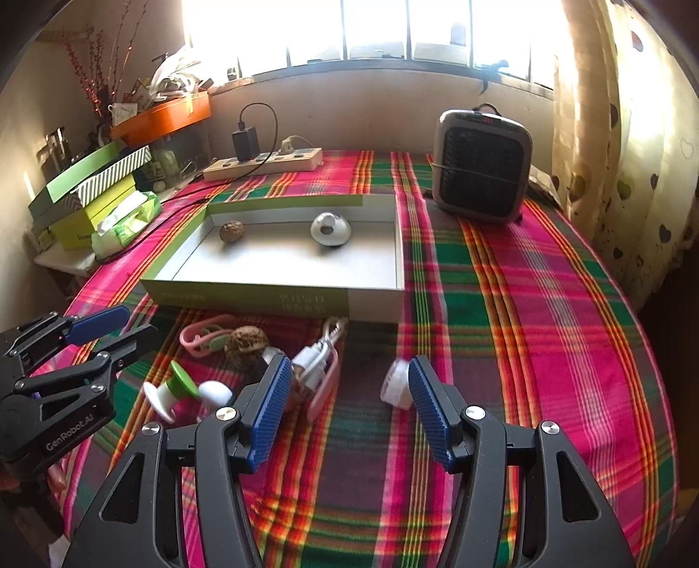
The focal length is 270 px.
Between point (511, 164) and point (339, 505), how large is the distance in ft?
1.104

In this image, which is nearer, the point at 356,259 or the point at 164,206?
the point at 356,259

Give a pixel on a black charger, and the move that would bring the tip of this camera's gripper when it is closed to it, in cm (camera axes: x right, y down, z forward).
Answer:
(246, 144), offset (-20.2, -33.3, 32.1)

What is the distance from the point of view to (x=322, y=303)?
0.619 ft

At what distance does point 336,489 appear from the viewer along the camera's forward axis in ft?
0.391

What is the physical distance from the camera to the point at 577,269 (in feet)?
0.761

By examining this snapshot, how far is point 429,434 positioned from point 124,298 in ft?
1.119

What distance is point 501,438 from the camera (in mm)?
61

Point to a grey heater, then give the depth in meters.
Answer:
(481, 168), 0.252 meters

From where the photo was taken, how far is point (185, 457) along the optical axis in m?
0.060

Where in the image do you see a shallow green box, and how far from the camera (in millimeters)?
[245, 299], 199 millimeters

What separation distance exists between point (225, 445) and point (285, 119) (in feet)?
2.220

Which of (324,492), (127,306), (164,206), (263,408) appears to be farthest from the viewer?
(164,206)

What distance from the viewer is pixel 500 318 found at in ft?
0.637

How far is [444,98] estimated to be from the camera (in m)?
0.437

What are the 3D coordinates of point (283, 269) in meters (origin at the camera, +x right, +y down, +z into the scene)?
(-0.061, -0.023, 0.251)

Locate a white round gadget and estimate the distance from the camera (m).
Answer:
(330, 228), 0.263 m

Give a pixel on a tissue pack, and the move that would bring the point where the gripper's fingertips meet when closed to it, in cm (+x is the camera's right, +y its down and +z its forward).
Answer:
[127, 223], offset (-35.8, -14.9, 18.8)

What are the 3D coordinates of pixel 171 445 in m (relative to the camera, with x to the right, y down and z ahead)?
(-0.055, 0.048, 0.061)

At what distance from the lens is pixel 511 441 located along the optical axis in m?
0.064

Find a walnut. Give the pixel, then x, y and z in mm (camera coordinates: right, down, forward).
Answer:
(232,232), at (-128, -68, 276)

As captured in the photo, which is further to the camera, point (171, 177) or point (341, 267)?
point (171, 177)

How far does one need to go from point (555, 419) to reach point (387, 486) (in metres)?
0.122
